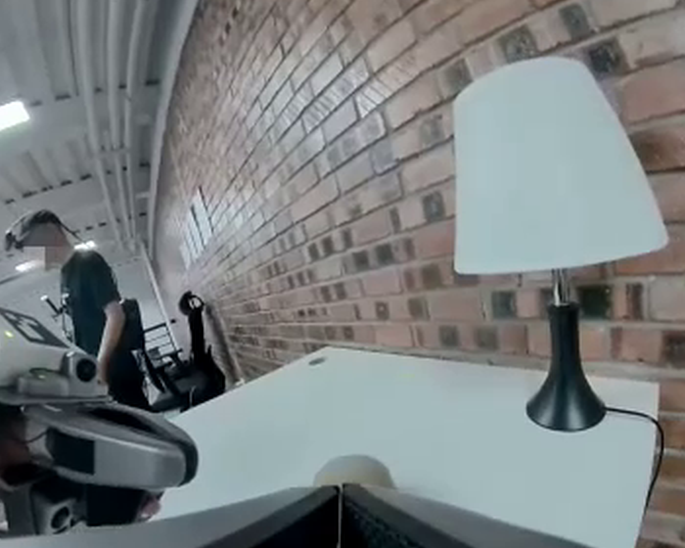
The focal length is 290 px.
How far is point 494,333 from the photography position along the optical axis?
0.464 metres

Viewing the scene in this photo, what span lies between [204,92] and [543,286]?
1.542 metres

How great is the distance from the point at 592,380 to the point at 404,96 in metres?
0.546

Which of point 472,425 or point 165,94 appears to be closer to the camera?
point 472,425

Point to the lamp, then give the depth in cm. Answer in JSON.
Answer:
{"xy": [552, 167], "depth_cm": 20.5}

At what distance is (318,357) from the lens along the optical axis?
0.808 m

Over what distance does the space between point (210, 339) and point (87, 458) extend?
2532mm

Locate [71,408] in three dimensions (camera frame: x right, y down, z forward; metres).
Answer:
(-0.186, 0.081, 0.144)

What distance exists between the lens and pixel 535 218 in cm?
21.4

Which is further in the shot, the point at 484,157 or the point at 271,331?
the point at 271,331

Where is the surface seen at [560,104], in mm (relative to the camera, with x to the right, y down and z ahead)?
(170, -144, 200)

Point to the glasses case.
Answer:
[353, 474]

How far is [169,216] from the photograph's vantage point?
2.677 meters

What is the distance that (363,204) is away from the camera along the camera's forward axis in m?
0.653

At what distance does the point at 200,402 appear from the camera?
6.005ft

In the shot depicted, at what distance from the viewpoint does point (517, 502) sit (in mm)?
189

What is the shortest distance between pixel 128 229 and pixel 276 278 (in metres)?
3.817

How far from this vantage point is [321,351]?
858 millimetres

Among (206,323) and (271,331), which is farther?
(206,323)
